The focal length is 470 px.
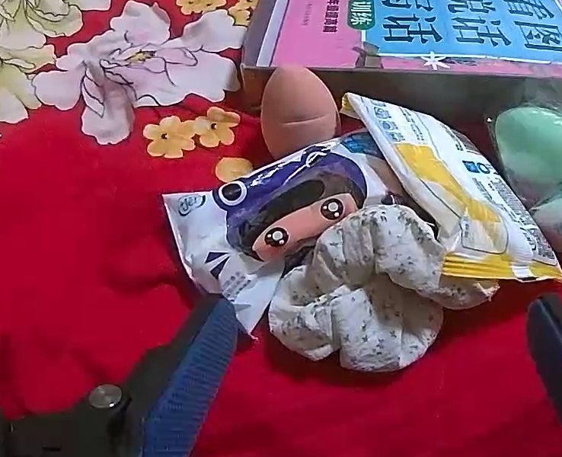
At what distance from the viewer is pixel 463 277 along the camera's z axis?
151 millimetres

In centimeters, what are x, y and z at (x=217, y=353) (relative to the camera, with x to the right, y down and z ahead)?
(-1.7, 3.1, 11.3)

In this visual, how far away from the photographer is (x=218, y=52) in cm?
29.3

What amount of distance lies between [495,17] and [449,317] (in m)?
0.242

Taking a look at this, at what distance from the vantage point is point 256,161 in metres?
0.237

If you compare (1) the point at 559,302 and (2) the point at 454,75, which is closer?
(1) the point at 559,302

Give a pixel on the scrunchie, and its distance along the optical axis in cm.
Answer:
(367,297), 16.6 cm

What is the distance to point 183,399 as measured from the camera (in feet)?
0.299

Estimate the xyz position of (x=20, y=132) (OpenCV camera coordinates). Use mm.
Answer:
(-168, -53, 258)

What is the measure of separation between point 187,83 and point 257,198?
110 millimetres

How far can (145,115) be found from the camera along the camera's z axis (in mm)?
243

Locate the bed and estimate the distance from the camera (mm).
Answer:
(8,252), 220 mm

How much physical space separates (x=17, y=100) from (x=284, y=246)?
0.735ft

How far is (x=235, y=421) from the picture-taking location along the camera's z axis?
176 millimetres

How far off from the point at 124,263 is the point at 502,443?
185 millimetres

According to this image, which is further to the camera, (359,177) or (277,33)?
(277,33)

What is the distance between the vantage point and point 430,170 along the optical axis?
18.4 centimetres

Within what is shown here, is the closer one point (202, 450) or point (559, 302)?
point (559, 302)

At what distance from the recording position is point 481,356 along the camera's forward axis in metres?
0.175
